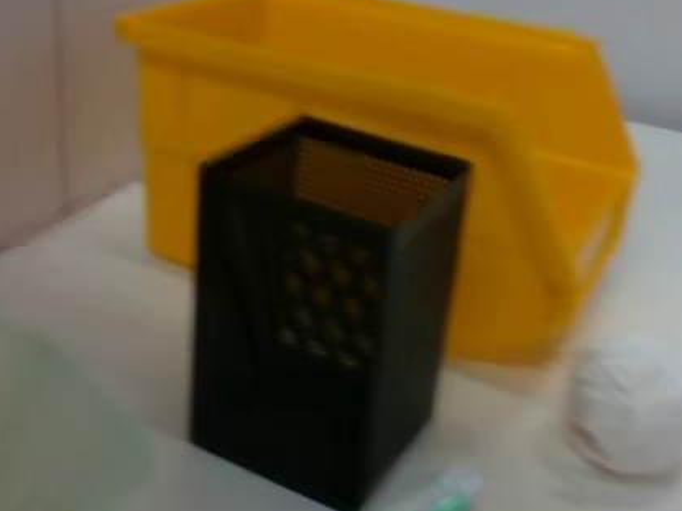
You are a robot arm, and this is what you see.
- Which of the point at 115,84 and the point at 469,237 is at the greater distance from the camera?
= point at 115,84
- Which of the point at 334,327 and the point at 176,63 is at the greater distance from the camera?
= point at 176,63
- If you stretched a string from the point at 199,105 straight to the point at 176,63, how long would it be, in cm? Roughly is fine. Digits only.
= 2
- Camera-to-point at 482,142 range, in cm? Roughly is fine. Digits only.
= 39
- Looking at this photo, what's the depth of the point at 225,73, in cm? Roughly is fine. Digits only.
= 42
